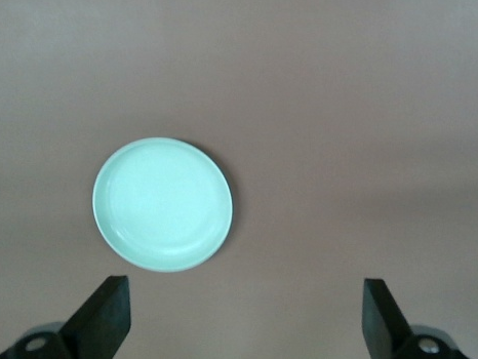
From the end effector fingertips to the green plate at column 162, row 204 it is eighteen inches.
